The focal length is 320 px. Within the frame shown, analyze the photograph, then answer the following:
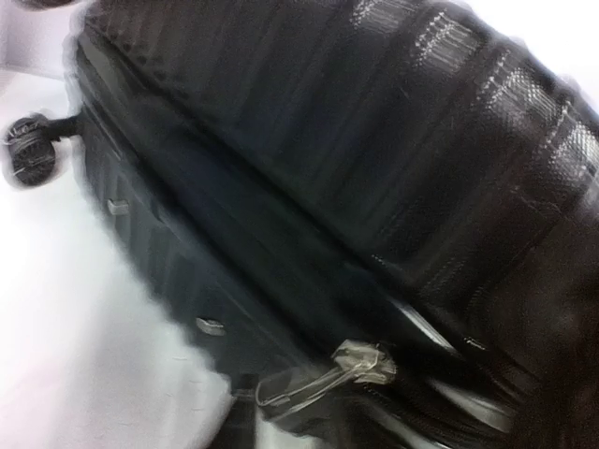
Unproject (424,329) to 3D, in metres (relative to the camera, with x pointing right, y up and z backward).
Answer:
(0.047, -0.037, -0.104)

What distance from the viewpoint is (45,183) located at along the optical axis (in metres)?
0.230

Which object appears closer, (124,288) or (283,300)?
(283,300)

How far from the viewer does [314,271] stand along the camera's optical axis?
118 mm

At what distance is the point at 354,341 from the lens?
0.112m

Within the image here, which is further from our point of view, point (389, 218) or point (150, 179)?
point (150, 179)

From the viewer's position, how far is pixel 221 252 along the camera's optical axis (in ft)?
0.452

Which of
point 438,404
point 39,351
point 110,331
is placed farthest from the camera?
point 110,331

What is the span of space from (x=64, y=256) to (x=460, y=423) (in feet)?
0.848

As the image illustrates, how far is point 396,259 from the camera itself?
108mm

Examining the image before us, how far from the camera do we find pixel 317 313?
119 millimetres

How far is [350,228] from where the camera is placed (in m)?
0.114

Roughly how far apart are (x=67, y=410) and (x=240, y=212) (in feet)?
0.491

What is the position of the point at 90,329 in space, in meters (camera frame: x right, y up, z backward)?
(-0.129, -0.066, -0.170)

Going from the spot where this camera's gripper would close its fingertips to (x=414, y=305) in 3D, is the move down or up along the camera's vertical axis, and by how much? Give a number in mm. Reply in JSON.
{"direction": "up", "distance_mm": 23}

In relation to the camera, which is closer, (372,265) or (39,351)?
(372,265)

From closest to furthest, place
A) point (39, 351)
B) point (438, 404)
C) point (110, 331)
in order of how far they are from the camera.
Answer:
point (438, 404), point (39, 351), point (110, 331)

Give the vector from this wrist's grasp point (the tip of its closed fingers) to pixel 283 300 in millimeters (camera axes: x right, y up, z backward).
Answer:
(-4, 21, -31)

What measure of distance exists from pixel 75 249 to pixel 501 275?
260 millimetres

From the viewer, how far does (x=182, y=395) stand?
16.8 centimetres

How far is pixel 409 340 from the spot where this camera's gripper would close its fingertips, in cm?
4.4

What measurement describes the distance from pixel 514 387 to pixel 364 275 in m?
0.075

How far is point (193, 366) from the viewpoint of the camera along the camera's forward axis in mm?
185

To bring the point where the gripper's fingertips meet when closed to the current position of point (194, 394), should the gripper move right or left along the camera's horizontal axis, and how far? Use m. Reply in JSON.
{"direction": "left", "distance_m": 0.061}

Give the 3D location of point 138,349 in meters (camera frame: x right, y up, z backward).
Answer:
(-0.098, -0.078, -0.177)

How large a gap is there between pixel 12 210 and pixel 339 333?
10.46 inches
